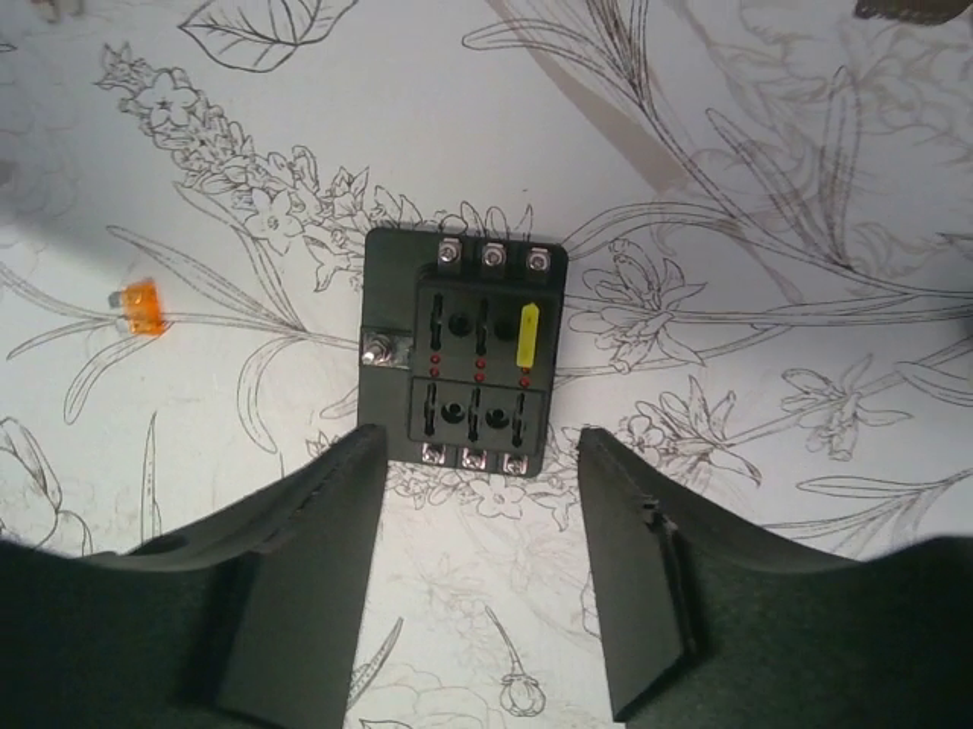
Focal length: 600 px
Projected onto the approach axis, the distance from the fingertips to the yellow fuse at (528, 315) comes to 4.9 centimetres.
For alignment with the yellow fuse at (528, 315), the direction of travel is right.
